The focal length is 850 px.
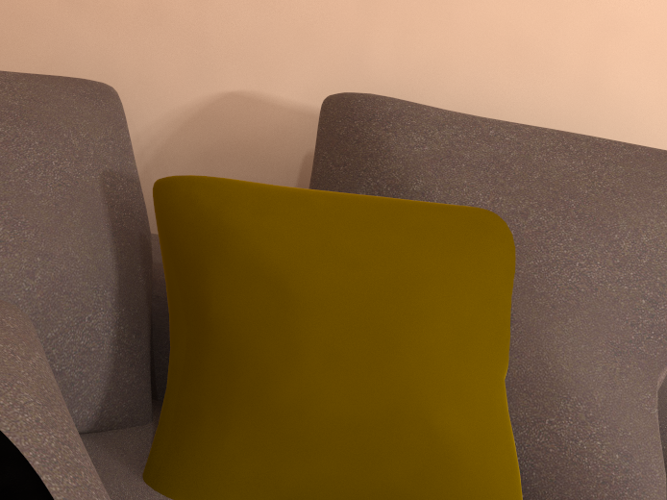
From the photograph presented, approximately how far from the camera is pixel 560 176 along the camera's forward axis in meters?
1.38

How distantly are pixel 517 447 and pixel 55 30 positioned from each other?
4.15 ft

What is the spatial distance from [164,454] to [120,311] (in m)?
0.25

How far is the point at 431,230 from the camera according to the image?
1.27 meters

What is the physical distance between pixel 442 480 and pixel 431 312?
230 mm

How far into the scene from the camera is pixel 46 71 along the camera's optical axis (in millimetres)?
1834

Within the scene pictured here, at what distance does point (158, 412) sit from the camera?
1.46m

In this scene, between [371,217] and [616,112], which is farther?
[616,112]

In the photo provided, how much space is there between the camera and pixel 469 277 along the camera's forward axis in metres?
1.24

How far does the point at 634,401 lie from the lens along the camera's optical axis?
1.28m

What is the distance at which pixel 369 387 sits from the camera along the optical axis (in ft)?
3.79

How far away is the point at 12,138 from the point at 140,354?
1.31 feet

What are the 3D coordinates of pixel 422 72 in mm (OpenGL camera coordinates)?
(180, 360, -1736)

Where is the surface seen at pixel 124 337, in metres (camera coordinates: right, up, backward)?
(-0.34, -0.14, -1.36)

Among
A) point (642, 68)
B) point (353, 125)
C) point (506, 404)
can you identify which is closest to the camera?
point (506, 404)

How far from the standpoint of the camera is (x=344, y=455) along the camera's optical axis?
1158 mm

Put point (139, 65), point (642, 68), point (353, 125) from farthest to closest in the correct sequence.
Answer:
1. point (139, 65)
2. point (642, 68)
3. point (353, 125)

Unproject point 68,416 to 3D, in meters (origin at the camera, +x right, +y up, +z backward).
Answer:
(-0.33, -0.21, -1.04)

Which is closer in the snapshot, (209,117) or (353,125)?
(353,125)

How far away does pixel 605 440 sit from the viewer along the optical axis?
1.26 m

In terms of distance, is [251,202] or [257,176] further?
[257,176]

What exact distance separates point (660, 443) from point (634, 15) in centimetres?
83

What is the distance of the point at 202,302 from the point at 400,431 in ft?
1.09
